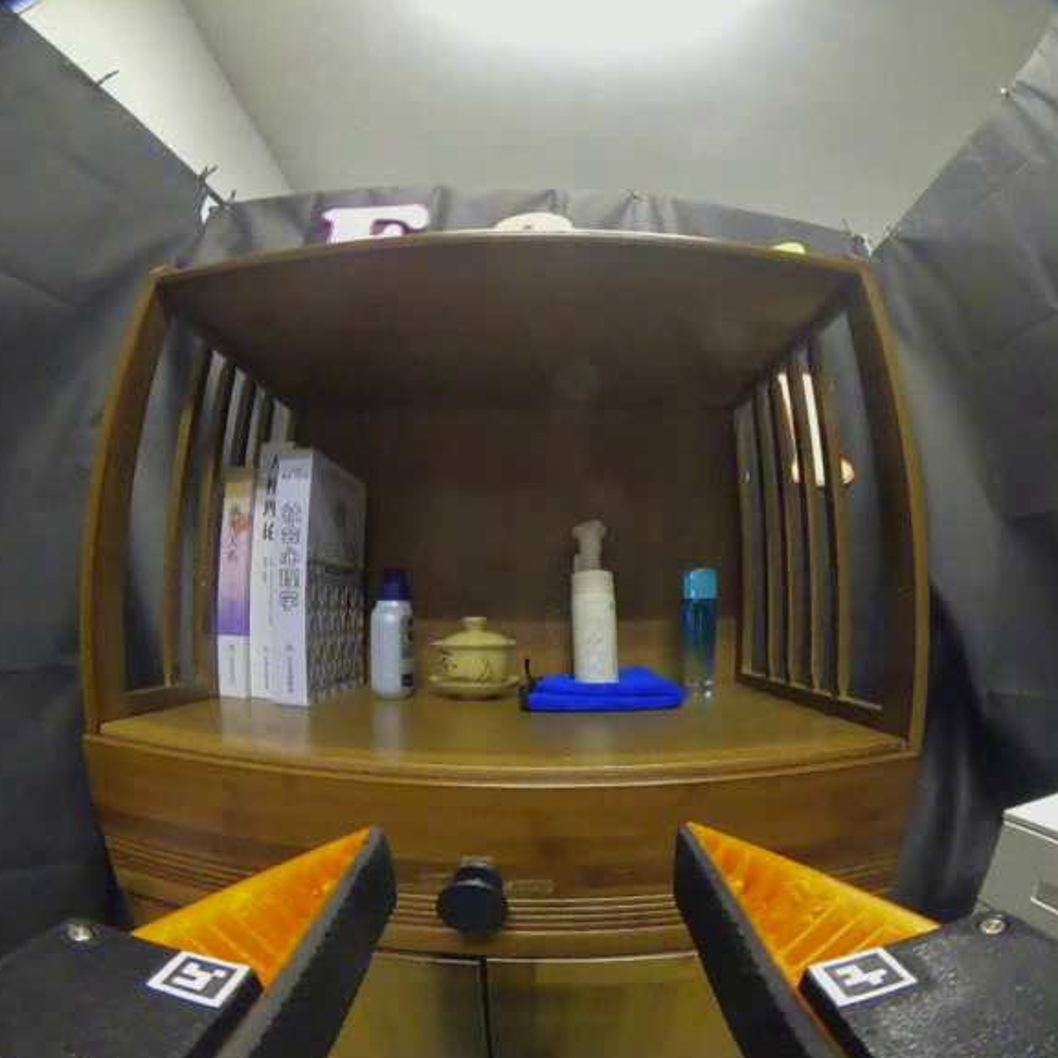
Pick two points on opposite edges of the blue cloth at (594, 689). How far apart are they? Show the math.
True span: about 13.1 cm
Edges: (525, 692), (678, 687)
Span in pixels = sqrt((678 - 525)^2 + (692 - 687)^2) = 153 px
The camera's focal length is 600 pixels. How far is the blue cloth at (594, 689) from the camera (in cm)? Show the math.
Distance from the camera = focal length * true span / span in pixels = 600 * 13.1 / 153 = 51.4 cm
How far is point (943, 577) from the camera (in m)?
1.035
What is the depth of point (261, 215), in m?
1.115
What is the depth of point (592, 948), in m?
0.290
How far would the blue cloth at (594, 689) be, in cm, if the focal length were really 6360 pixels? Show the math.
Distance from the camera = focal length * true span / span in pixels = 6360 * 13.1 / 153 = 544.5 cm
